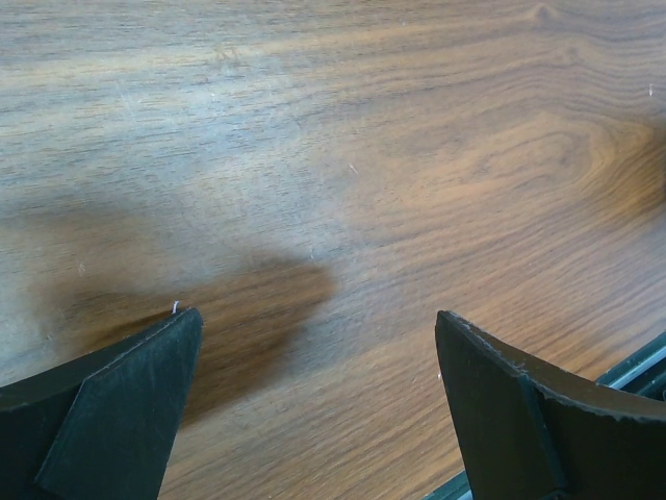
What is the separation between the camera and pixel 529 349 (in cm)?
25.9

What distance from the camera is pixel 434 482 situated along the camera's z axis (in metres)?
0.23

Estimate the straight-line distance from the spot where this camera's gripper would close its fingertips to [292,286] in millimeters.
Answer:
27

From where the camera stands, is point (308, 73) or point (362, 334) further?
point (362, 334)

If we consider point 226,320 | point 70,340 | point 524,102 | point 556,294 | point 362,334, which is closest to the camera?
point 70,340

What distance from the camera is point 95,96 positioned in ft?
0.42

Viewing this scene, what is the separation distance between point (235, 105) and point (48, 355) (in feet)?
0.35

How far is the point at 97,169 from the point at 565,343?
29.3 centimetres

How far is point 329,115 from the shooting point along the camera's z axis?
168 mm

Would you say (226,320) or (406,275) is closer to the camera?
(226,320)

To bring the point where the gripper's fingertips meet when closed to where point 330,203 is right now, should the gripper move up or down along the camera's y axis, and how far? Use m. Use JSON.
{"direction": "up", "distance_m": 0.046}

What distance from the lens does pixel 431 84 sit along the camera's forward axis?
192mm

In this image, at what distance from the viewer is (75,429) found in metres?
0.08

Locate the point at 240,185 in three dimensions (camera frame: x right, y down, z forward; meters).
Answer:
(-0.037, -0.026, 0.154)

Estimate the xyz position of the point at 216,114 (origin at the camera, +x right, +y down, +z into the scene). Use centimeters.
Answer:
(-4.4, -5.0, 14.6)

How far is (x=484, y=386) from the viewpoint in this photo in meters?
0.10

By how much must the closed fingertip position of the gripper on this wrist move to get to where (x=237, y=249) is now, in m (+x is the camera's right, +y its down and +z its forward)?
(-0.031, -0.026, 0.008)

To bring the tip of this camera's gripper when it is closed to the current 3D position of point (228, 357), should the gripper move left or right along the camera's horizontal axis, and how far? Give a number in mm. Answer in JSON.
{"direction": "left", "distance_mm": 36}

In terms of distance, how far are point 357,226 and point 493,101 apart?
10.5cm

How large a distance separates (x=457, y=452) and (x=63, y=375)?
0.718 feet

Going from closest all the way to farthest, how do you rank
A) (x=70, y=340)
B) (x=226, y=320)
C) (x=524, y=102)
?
(x=70, y=340)
(x=226, y=320)
(x=524, y=102)

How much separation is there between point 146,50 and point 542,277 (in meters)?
0.24

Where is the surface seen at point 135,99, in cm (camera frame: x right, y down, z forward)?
(-6.7, -5.1, 13.3)

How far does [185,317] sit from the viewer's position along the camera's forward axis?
5.28 inches

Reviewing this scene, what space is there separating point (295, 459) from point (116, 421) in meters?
0.11

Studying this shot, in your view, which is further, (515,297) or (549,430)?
(515,297)

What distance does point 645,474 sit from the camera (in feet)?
0.17
